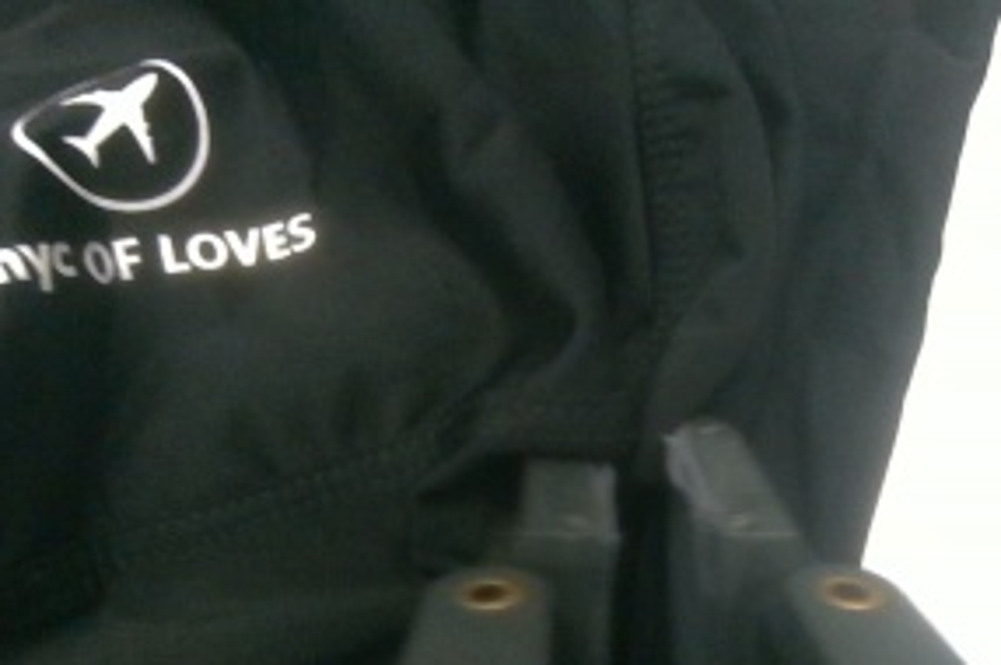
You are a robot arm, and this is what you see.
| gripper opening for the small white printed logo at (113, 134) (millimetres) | 31 |
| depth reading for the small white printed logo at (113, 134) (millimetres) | 139 |
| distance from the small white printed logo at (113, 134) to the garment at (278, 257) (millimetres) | 38 |
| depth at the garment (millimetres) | 140 |
